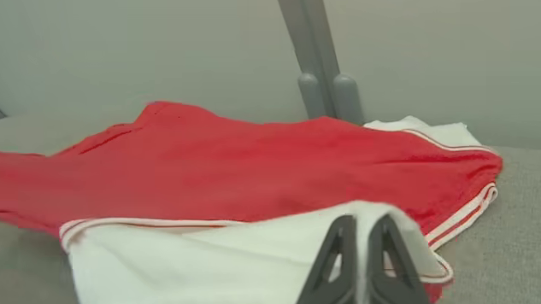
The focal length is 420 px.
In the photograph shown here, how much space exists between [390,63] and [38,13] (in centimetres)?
69.6

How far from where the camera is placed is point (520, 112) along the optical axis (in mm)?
581

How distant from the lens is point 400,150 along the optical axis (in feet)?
1.17

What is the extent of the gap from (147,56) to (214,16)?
203 millimetres

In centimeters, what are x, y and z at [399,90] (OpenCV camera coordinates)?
(20.4, -9.9, 65.7)

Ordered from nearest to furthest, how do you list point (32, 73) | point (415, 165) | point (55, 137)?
point (415, 165) → point (55, 137) → point (32, 73)

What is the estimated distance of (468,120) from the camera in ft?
2.07

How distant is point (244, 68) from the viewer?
0.78 meters

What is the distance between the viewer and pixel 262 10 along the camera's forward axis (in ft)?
2.23

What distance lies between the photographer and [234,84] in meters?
0.82

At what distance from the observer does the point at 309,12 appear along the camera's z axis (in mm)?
642

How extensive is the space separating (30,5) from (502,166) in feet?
3.01

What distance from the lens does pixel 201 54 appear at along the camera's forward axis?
31.62 inches

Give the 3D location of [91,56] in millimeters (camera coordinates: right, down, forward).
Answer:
(-356, -190, 948)

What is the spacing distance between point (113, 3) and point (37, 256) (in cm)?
53.2

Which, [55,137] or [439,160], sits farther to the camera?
[55,137]

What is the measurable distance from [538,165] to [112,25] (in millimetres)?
769

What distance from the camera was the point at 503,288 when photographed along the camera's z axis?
25.4cm

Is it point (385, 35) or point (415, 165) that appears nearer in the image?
point (415, 165)

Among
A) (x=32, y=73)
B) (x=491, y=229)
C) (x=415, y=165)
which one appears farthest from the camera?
(x=32, y=73)

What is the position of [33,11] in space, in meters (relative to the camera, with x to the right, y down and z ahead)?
(-0.451, -0.269, 0.923)

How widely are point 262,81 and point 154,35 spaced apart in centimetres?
21.1

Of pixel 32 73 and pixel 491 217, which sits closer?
pixel 491 217
